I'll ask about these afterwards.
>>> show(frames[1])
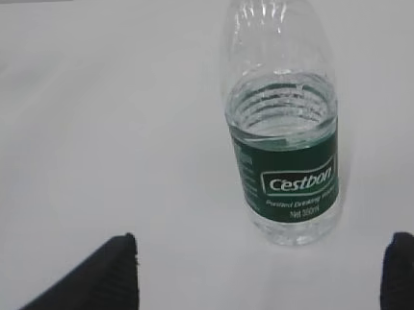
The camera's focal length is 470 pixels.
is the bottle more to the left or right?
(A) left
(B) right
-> B
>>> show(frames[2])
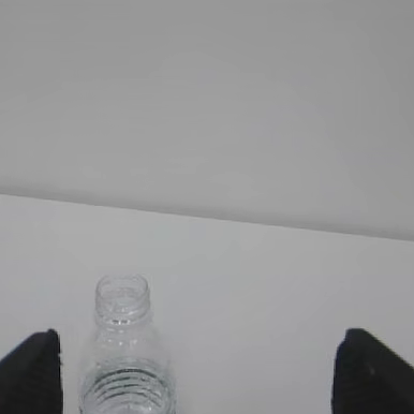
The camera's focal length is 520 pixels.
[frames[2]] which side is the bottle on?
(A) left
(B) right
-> A
